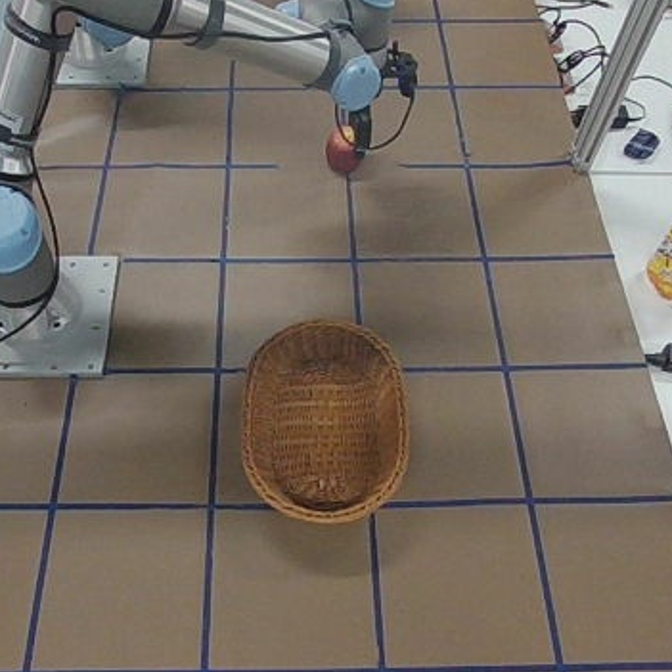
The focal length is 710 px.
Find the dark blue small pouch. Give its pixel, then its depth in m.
(640, 148), 1.519 m
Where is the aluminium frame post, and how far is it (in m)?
(644, 25), 1.138 m
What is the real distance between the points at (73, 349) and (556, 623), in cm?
85.4
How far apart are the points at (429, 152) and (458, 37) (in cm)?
39.0
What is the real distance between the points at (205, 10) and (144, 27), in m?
0.081
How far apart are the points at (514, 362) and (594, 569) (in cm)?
35.7
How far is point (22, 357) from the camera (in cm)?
118.2
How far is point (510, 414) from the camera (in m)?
1.134
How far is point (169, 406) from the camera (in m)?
1.149
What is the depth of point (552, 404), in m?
1.143
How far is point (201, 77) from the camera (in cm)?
155.7
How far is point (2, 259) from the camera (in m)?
1.030
